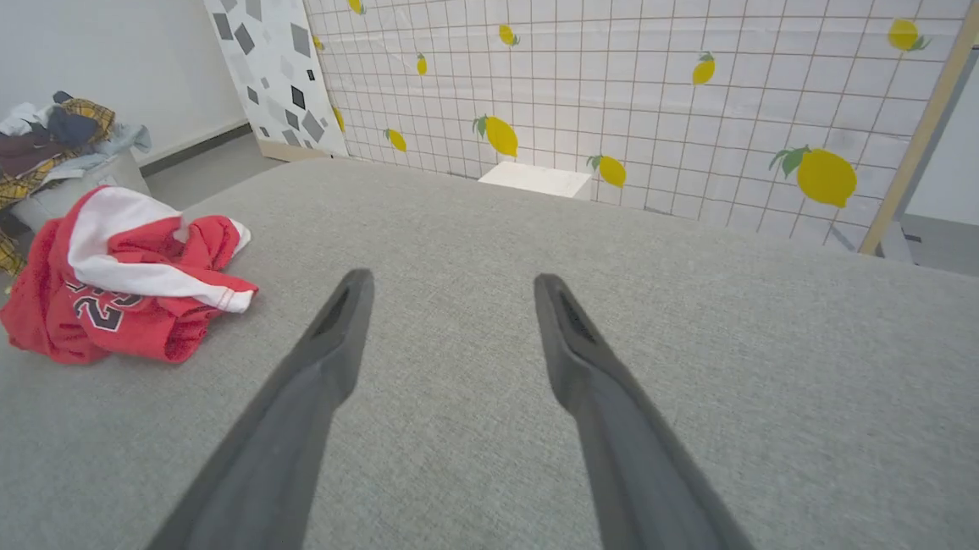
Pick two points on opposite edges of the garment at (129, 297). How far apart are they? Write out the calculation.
True span ≈ 11.5 cm
Edge pixels: (114, 353), (157, 201)
Span in the image = √((157 - 114)² + (353 - 201)²) = 158 px
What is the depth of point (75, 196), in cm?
119.3
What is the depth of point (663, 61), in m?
0.695
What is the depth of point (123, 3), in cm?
156.1
